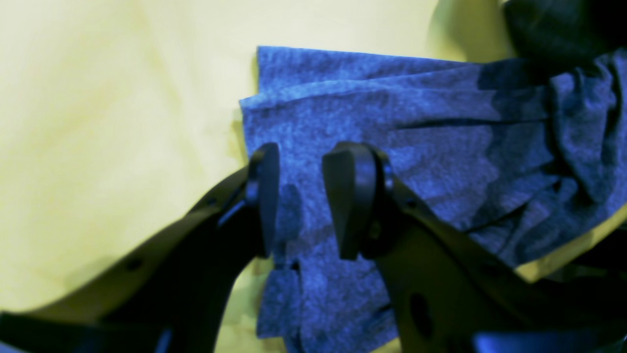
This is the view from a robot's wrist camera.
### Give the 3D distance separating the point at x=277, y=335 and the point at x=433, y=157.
Straight line: 168 millimetres.

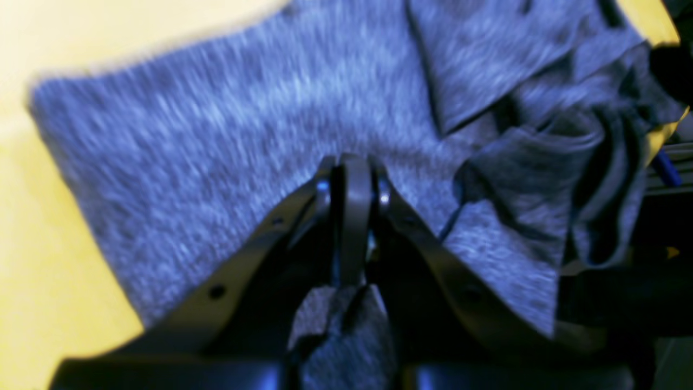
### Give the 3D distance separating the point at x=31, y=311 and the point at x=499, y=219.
Straight line: 183 millimetres.

